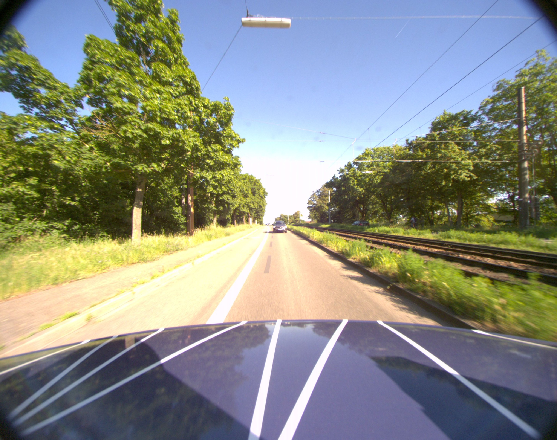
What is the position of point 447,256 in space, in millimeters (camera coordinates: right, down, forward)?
(6667, 1352, 7741)

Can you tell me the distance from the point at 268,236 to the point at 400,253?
1324cm

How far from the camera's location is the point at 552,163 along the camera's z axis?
17349mm

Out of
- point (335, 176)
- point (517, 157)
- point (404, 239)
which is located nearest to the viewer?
point (404, 239)

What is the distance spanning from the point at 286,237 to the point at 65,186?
14.8 metres

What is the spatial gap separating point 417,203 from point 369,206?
92.5ft

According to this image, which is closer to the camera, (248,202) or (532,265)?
(532,265)

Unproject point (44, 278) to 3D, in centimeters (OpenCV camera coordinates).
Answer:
(-553, 132, 459)

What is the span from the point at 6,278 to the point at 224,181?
677cm

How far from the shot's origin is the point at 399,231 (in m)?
17.4

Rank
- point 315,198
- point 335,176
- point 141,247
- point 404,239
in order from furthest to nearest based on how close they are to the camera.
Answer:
point 315,198 > point 335,176 > point 404,239 > point 141,247

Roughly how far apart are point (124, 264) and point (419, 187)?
88.3 ft

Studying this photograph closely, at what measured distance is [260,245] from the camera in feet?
43.8

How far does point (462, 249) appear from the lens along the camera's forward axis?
9.70 metres

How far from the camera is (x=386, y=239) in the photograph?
1393cm

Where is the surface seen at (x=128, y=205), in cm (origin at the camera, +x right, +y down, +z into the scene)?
(-1007, -111, 1302)

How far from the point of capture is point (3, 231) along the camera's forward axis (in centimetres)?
812

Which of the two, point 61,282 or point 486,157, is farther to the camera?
point 486,157

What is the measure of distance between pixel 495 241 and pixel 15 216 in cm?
2313

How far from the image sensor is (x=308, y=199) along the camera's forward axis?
67.4 metres

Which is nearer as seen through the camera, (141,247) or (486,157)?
(141,247)

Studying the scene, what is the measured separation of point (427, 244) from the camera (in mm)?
12027

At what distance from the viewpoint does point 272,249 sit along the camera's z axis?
1124 centimetres
